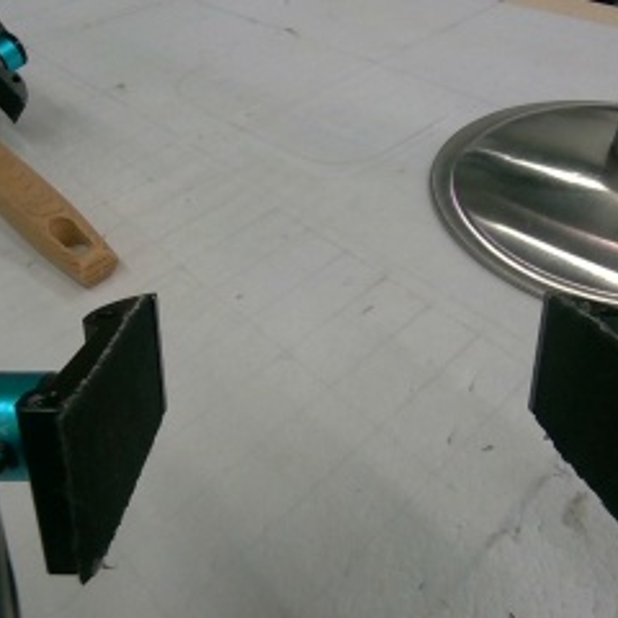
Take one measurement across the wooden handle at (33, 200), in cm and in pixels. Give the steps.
Real span ~ 2.2 cm
Endpoints: (10, 224), (51, 184)
Apparent span = sqrt((51 - 10)**2 + (224 - 184)**2) = 57 px
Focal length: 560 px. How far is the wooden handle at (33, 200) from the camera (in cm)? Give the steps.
Depth = focal length * real span / apparent span = 560 * 2.2 / 57 = 21.6 cm
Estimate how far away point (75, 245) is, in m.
0.212
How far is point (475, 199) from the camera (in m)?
0.215
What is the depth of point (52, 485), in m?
0.066
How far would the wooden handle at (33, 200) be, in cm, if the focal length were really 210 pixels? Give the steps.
Depth = focal length * real span / apparent span = 210 * 2.2 / 57 = 8.1 cm
